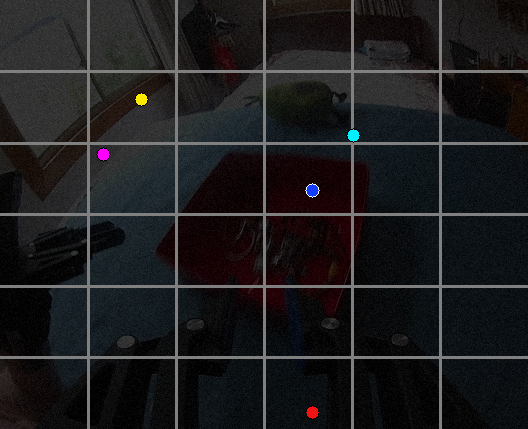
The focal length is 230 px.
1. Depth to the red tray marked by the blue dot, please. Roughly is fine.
15 inches
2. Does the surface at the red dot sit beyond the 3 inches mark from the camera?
Yes
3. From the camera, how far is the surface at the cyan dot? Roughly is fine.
18 inches
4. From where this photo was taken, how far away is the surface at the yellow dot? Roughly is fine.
60 inches
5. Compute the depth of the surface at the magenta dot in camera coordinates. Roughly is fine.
51 inches
